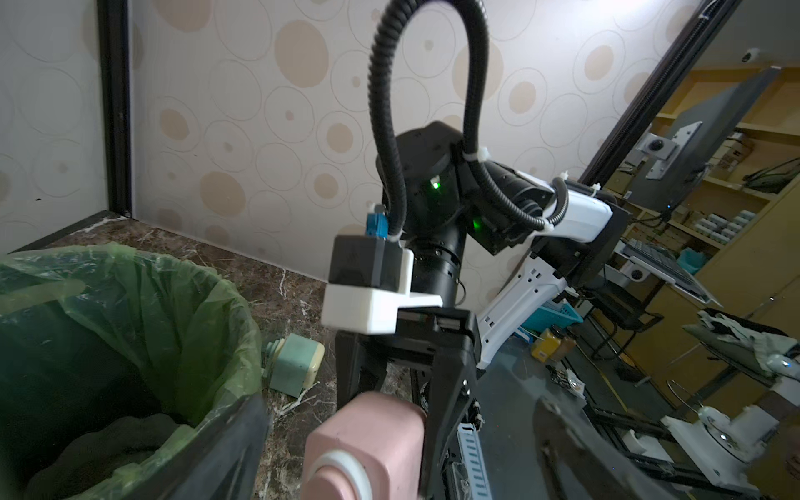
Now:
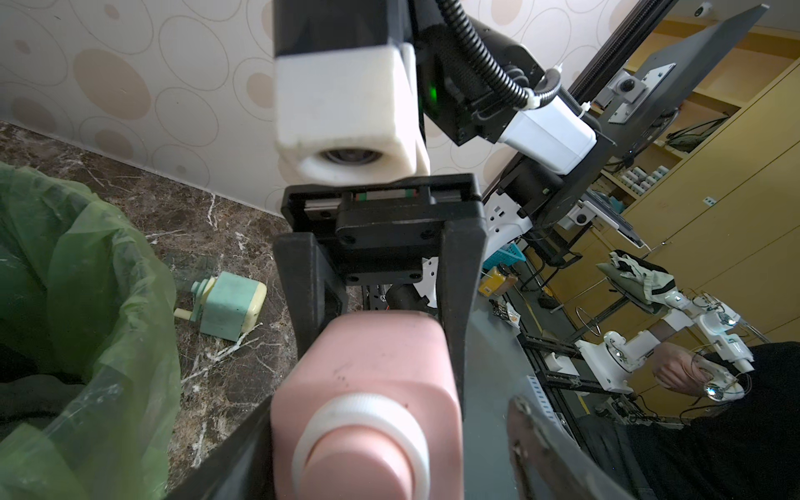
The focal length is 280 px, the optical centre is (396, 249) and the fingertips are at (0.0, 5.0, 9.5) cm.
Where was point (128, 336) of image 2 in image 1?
[239, 372]
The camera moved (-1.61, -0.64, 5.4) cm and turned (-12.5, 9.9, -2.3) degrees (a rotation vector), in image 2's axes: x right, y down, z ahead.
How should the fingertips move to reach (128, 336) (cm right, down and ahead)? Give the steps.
Same point in image 1: (239, 372)
Lens distortion: small
Without the rotation = (239, 372) rotated by (12.5, -9.9, 2.3) degrees = (178, 307)
Shift in x = 178 - 128 = 50 px
Pixels from centre = 178 - 396 = -218 px
Depth = (focal length * move right - pixels from centre * move ahead) / shift = (280 * (-1.61) - (-218) * 5.4) / 50 = (-450.8 - (-1177.2)) / 50 = 726.4 / 50 = 14.5 cm
Right of the camera: about -14.0 cm
Down from the camera: about 4.3 cm
Offset = (right, down, depth) - fingertips = (-14.0, 4.3, 14.5) - (0.0, 5.0, 9.5) = (-14.0, -0.7, 5.0) cm
Would closing now pinch that exact spot? no
